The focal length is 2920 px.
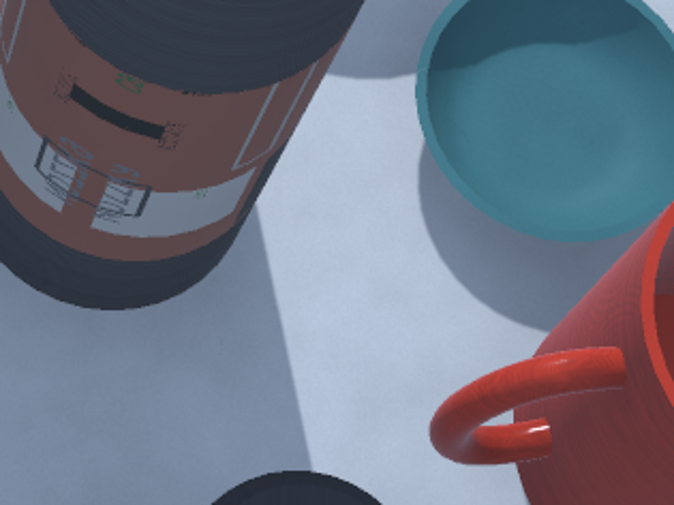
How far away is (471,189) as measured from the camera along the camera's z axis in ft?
2.514

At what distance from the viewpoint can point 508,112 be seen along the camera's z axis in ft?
2.590

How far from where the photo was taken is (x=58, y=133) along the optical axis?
65.7cm

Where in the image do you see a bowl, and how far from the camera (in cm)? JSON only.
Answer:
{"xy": [559, 103], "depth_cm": 79.4}

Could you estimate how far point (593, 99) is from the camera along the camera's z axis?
2.612ft

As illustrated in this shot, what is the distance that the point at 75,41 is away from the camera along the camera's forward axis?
2.011 ft

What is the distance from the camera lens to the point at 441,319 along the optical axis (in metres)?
0.770
